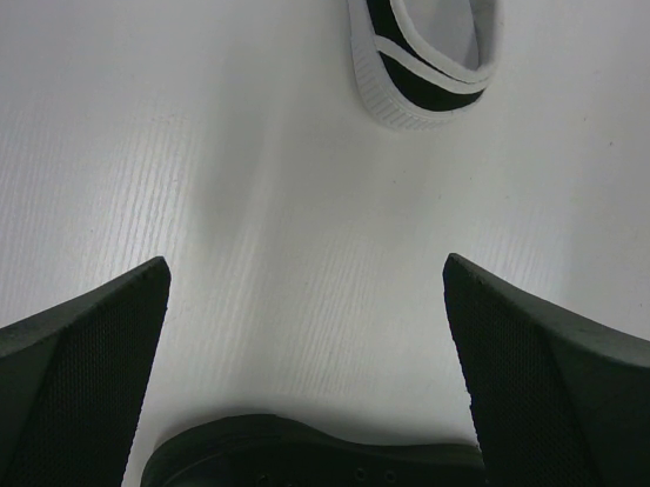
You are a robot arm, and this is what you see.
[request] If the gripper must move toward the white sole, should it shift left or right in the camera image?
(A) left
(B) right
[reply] B
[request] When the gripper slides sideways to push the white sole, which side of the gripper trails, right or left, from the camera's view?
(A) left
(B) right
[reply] A
